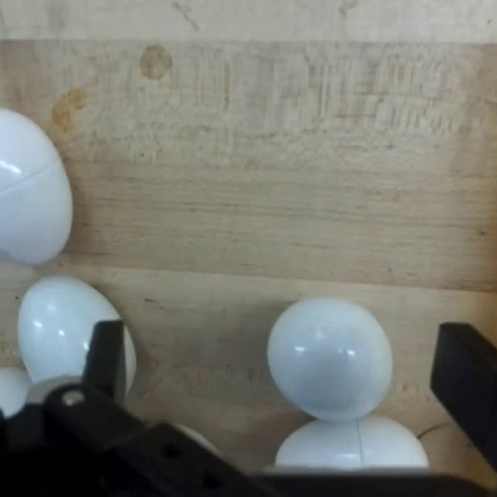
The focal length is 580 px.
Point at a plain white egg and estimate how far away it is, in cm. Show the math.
Position in the image: (329, 344)
Edge pixels: (268, 359), (392, 359)
Apparent span = 392 - 268 = 124 px
Real span: about 4.6 cm
Distance from the camera = focal length * real span / apparent span = 580 * 4.6 / 124 = 21.5 cm
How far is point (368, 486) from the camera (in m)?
0.093
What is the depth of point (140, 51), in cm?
21.8
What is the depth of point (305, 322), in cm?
21.4
